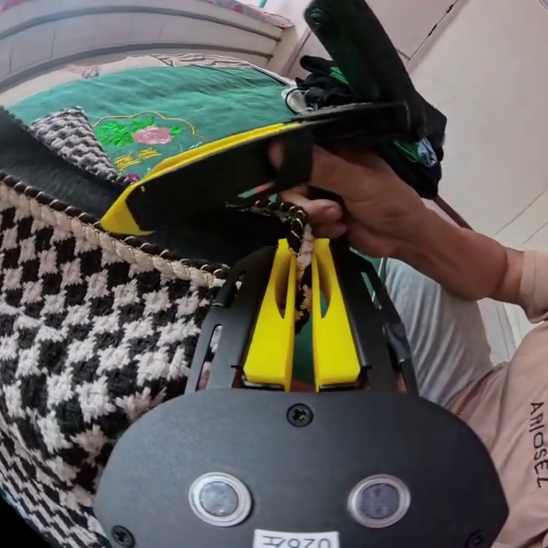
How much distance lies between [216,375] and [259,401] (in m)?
0.02

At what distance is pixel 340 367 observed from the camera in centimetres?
6.7

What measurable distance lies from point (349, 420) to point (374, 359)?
0.98 inches

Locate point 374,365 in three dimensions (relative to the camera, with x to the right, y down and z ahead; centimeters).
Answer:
(3.1, 3.0, 6.5)

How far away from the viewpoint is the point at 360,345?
7.0 cm

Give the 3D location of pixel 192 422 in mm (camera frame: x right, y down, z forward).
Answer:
(-22, 39, 51)

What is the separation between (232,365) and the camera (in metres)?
0.07

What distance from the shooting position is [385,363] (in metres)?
0.06

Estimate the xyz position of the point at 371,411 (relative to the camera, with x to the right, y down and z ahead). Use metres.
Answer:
(0.023, 0.036, 0.048)

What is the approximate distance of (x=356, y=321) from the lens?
77 mm

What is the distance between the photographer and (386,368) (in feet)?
0.21

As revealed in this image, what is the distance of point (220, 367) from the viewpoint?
0.07 metres

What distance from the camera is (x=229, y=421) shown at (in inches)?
2.01

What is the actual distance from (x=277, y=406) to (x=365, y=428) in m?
0.02

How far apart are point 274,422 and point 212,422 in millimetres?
16

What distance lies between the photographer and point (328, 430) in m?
0.05

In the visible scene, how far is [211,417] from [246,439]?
10 millimetres

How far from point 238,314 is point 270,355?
21 millimetres
